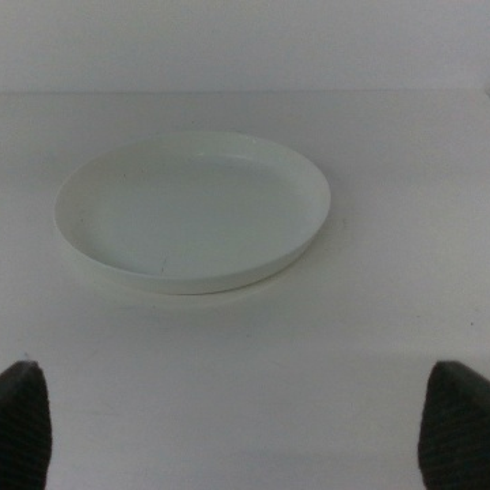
Input: In image terms, is the white bowl located at 192,208 left of the end effector?
A: Yes
B: No
Output: A
Input: Quick check: fingertips to the white bowl located at 192,208, along the approach axis, how far?
A: 0.147 metres
B: 0.313 metres
Output: B
